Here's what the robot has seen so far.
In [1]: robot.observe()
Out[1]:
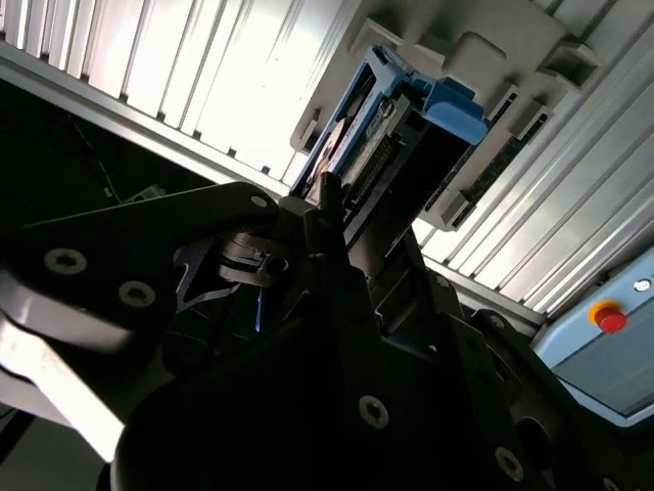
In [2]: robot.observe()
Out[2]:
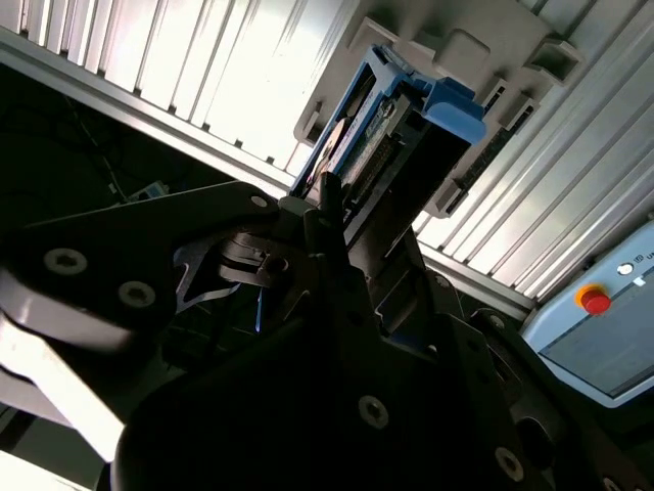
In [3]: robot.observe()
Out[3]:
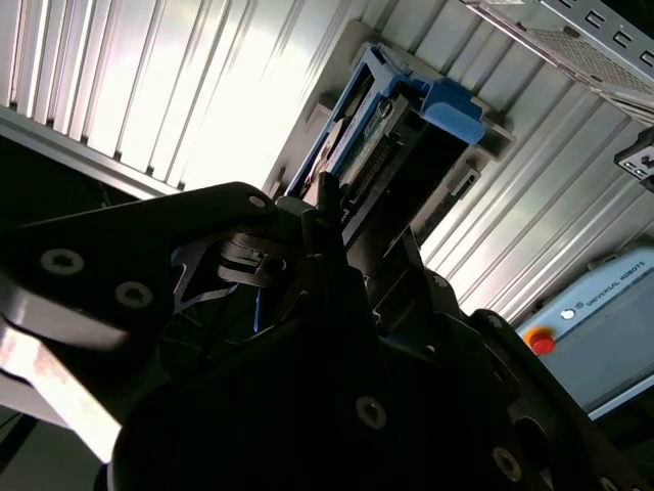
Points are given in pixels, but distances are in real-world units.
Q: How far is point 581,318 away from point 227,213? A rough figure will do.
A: About 56 cm
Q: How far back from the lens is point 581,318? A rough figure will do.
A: About 52 cm
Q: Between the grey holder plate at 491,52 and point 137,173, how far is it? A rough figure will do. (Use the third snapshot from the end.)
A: About 133 cm
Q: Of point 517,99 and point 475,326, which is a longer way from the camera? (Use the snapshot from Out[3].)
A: Point 517,99
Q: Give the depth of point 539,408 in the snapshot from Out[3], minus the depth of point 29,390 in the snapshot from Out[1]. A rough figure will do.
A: 2 cm
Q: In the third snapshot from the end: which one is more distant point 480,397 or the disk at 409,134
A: The disk at 409,134
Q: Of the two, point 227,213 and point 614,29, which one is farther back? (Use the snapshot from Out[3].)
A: Point 614,29
